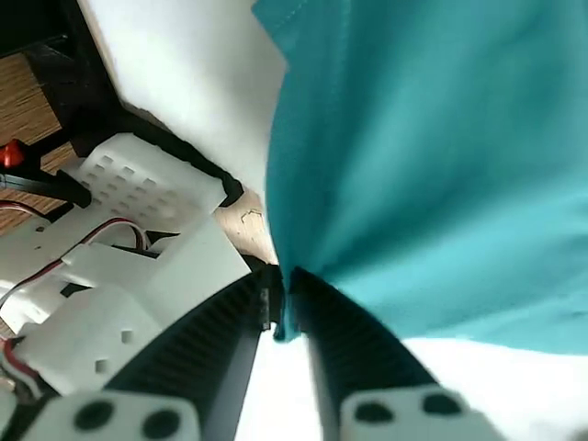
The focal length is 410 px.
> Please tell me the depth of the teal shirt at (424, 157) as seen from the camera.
That's 13.7 cm.
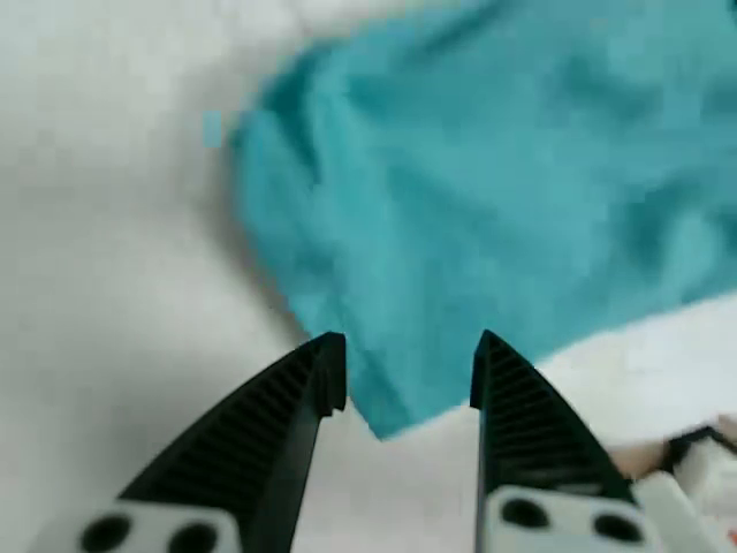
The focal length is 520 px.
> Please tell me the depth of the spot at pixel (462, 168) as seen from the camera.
That's 17.6 cm.
